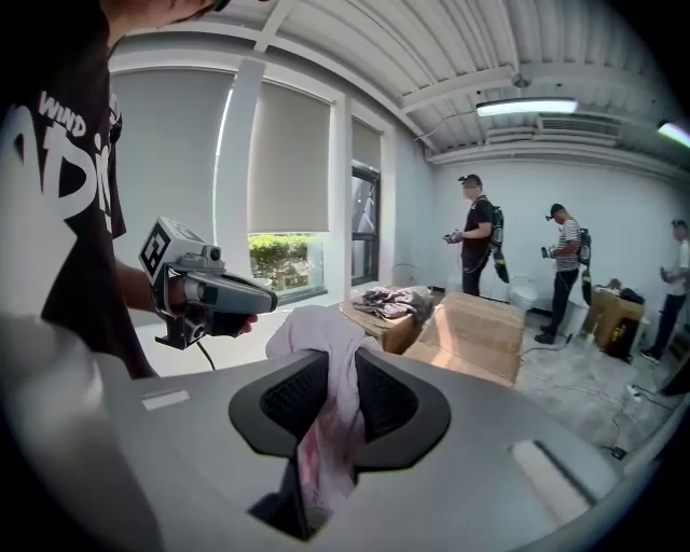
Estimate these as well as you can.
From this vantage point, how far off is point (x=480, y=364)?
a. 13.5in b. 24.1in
b
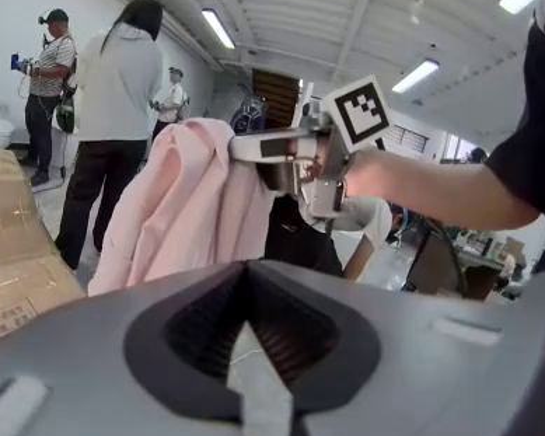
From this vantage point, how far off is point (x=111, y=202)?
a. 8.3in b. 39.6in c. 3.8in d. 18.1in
b
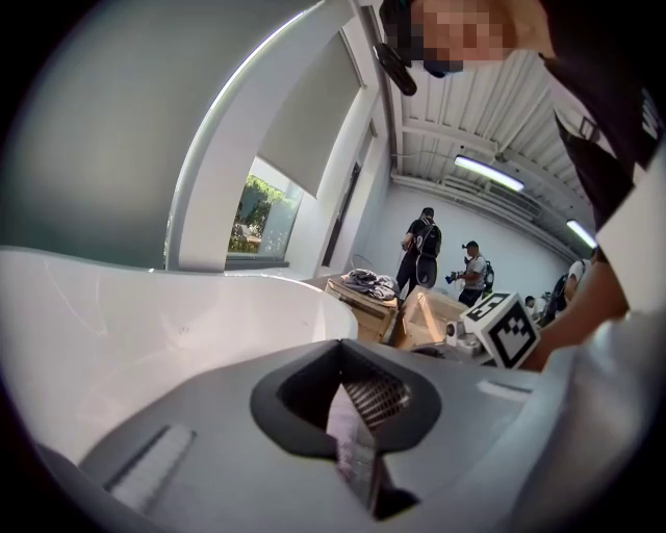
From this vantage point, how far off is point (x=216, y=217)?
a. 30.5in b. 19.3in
b
